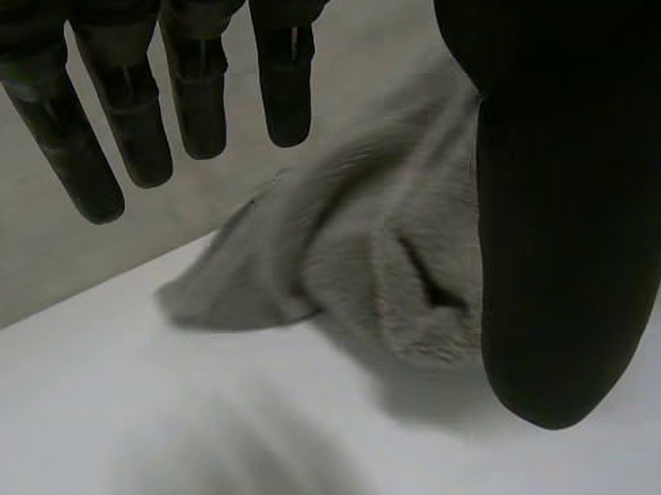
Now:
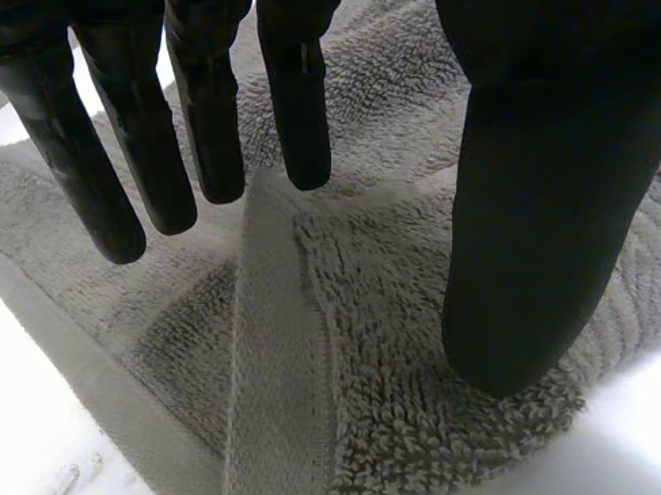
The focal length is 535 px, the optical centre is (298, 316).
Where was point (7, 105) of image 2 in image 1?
[38, 313]
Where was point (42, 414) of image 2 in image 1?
out of view
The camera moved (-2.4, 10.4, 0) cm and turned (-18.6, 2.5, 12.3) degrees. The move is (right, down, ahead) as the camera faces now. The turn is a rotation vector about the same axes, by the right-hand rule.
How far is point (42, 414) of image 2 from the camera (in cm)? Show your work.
In image 1: out of view, so can't triangulate
Depth by eye ~ 19.6 cm
